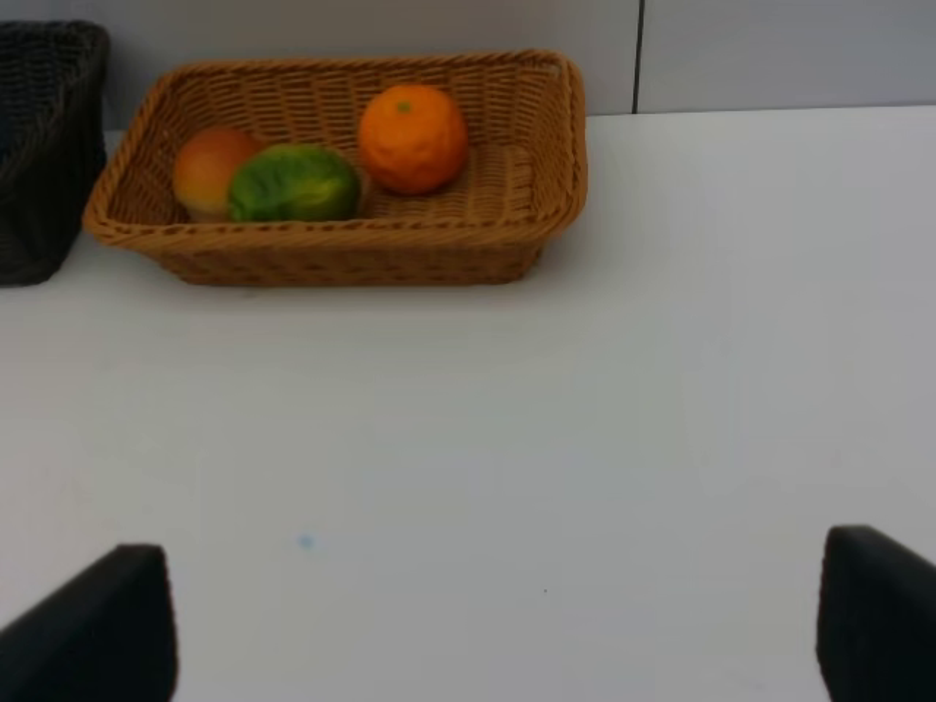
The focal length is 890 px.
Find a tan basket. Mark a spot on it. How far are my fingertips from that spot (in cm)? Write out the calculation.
Where the fingertips would meet: at (489, 574), depth ≈ 12.0 cm
Tan basket: at (351, 242), depth ≈ 49.4 cm
Forward = object depth - fingertip depth = 49.4 - 12.0 = 37.4 cm
Right of the fingertips ≈ -6.9 cm
Down from the fingertips ≈ -9.1 cm
Distance = √(forward² + right² + down²) = √(37.4² + (-6.9)² + (-9.1)²) = 39.1 cm
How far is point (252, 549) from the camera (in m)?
0.438
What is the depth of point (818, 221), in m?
0.566
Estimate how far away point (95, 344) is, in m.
0.539
